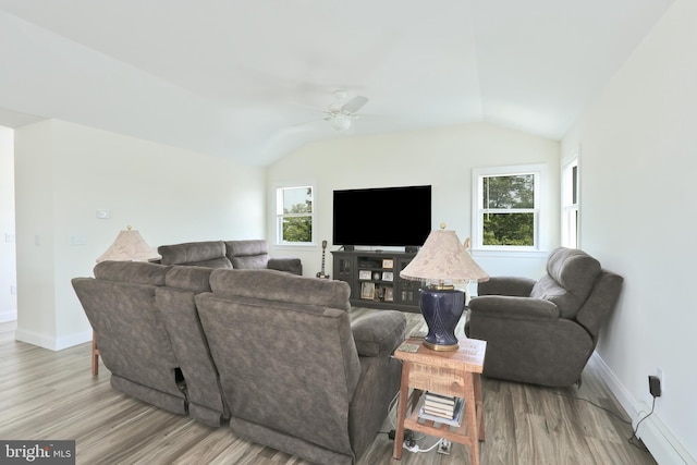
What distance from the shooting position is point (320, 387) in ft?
5.33

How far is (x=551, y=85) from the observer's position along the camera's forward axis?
10.4ft

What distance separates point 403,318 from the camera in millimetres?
2133

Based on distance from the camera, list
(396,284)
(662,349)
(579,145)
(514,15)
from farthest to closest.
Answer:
(396,284) → (579,145) → (514,15) → (662,349)

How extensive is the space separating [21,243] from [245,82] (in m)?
3.14

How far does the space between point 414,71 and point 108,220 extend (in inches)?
152

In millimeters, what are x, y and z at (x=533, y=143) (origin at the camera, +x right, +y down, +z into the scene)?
(2565, -1241, 4789)

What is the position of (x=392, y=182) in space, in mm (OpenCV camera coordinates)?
(724, -823, 5660)

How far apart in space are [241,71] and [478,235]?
3822 mm

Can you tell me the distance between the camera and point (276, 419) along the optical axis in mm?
1865

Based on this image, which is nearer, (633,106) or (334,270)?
(633,106)

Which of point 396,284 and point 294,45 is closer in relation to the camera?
point 294,45

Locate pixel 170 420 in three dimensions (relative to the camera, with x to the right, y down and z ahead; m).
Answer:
(-1.16, 1.23, 2.25)

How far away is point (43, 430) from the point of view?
2150mm

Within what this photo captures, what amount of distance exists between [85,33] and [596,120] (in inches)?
172

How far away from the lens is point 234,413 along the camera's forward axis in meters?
2.03

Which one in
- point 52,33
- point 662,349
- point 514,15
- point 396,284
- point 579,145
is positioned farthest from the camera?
point 396,284

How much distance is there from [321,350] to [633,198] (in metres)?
2.25

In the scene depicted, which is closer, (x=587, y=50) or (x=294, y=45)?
(x=587, y=50)

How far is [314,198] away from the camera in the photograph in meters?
6.31

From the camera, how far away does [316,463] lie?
1806 mm

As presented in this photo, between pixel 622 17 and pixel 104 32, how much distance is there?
3664mm

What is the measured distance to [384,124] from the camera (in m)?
5.25
